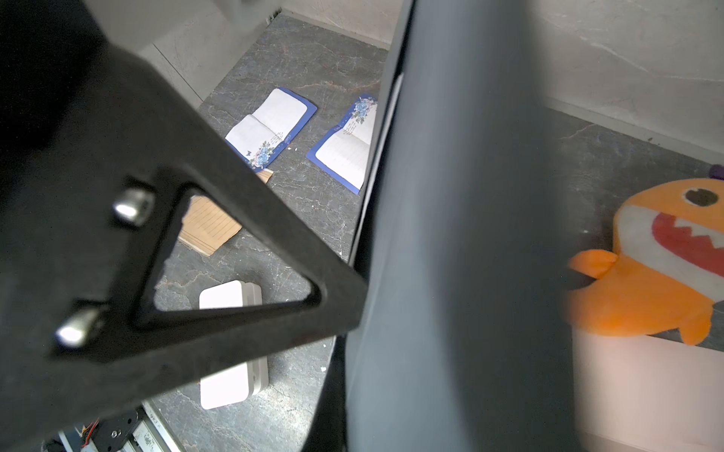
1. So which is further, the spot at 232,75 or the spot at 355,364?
The spot at 232,75.
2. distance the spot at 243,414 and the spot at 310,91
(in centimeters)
That's roughly 52.7 centimeters.
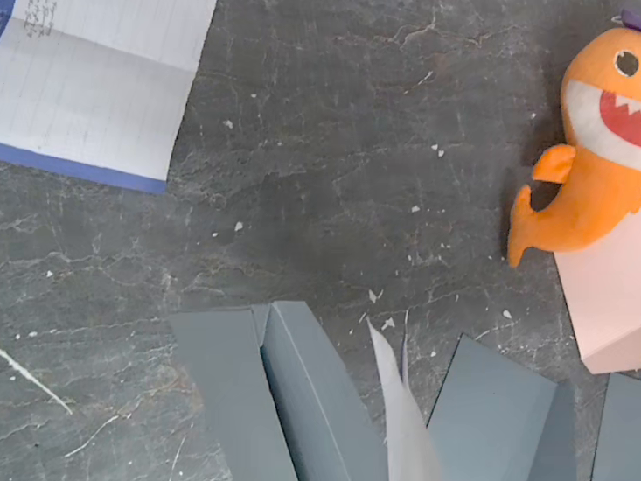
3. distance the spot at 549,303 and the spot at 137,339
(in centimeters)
That's roughly 33.2 centimeters.
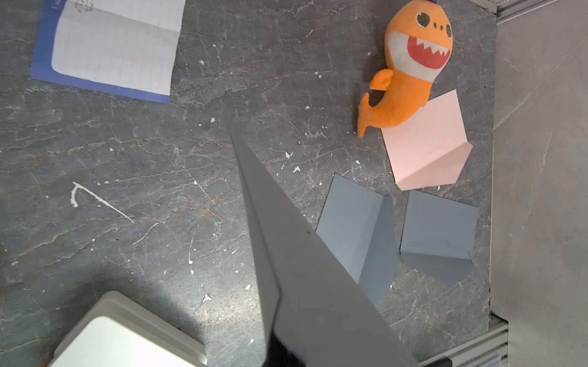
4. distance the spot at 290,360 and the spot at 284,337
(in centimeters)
That's roughly 0.5 centimeters.
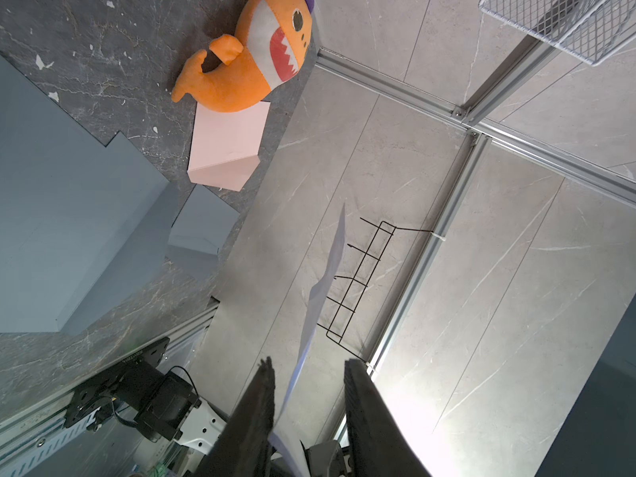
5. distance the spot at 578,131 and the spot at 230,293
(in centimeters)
That's roughly 93.1 centimeters.
